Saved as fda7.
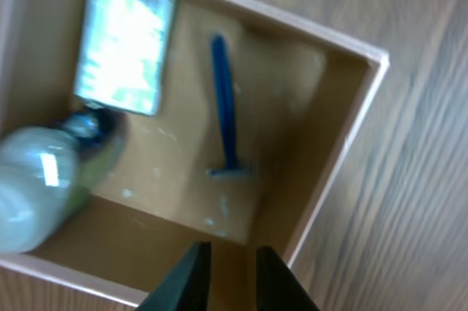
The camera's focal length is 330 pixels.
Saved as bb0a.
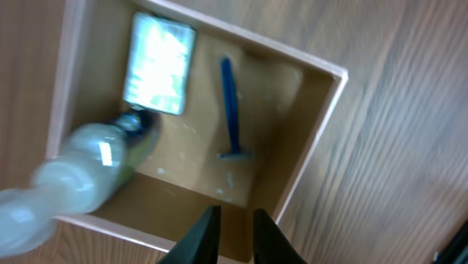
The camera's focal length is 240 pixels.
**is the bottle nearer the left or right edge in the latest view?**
left

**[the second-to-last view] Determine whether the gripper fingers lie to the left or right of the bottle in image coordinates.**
right

